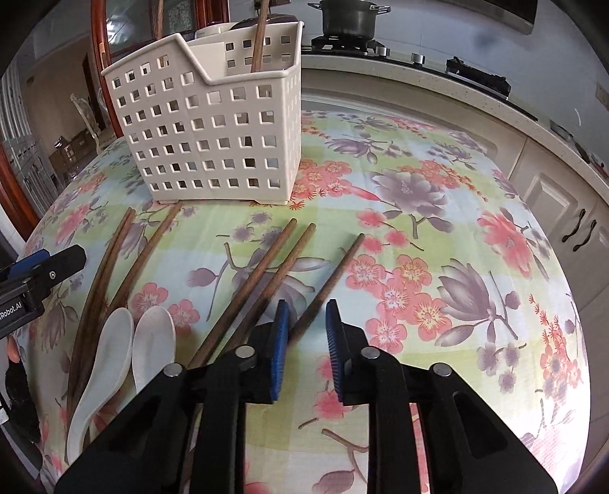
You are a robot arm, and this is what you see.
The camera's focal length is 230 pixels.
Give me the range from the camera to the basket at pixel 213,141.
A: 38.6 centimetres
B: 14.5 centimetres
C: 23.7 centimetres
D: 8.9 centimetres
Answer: B
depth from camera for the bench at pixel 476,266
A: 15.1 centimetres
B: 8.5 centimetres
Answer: A
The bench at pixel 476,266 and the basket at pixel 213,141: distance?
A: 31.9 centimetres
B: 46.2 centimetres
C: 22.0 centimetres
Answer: C
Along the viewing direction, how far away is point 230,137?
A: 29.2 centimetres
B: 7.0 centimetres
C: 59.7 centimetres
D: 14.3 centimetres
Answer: D
